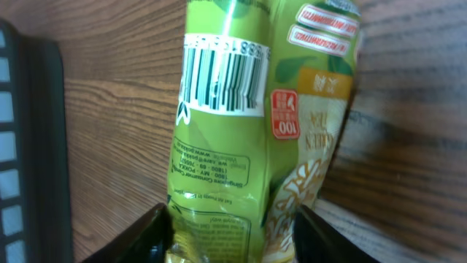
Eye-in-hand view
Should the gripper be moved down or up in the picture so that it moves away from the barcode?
down
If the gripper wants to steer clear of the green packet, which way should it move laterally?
left
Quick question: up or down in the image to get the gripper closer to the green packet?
up
